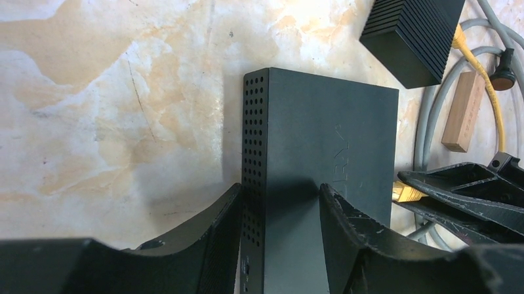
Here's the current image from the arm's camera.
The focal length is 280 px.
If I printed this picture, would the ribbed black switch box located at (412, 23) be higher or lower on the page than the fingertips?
higher
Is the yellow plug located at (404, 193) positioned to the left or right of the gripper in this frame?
right
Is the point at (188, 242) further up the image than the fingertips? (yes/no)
no
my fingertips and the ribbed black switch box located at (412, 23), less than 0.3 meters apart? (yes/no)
yes
